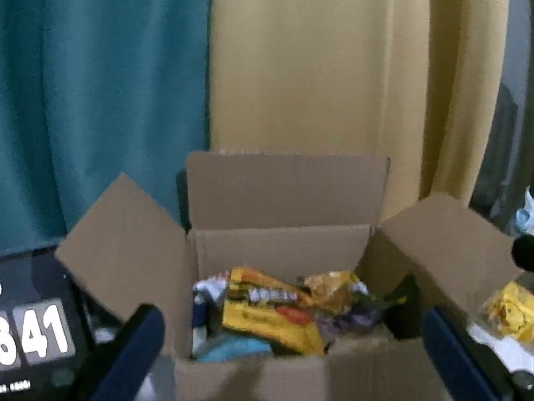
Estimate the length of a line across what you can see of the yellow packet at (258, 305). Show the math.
Actual span: about 9.9 cm
Edge pixels: (226, 294), (316, 325)
Span in pixels = sqrt((316 - 226)^2 + (325 - 294)^2) = 95 px
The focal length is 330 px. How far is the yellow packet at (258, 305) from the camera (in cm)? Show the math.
Distance = focal length * actual span / span in pixels = 330 * 9.9 / 95 = 34.4 cm
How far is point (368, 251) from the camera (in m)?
0.492
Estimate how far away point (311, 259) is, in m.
0.478
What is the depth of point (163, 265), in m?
0.311
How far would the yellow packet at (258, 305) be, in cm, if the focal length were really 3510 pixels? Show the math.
Distance = focal length * actual span / span in pixels = 3510 * 9.9 / 95 = 365.8 cm
